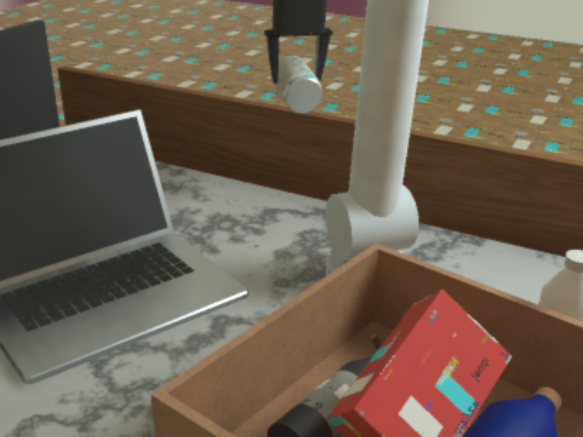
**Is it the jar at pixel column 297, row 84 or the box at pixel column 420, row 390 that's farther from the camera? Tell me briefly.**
Looks like the jar.

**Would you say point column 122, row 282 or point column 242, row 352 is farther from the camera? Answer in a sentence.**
The more distant is point column 122, row 282.

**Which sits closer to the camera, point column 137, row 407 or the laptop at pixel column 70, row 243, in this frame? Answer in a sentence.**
The closer one is point column 137, row 407.

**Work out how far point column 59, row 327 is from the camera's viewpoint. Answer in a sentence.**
That's 1.016 m.

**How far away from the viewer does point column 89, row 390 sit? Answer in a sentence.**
That's 0.920 m.

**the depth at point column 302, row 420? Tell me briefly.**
Approximately 0.787 m.

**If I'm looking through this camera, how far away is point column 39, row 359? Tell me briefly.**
About 0.955 m.

